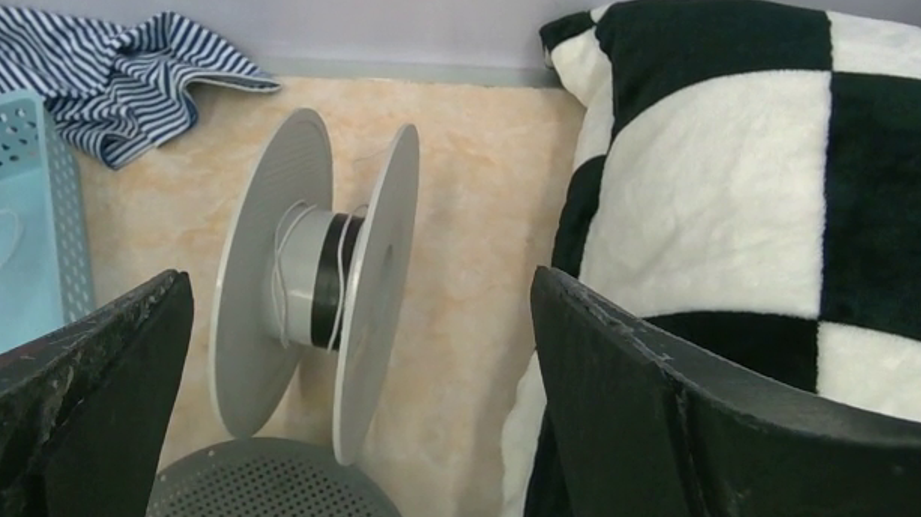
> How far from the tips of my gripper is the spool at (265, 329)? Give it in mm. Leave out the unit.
234
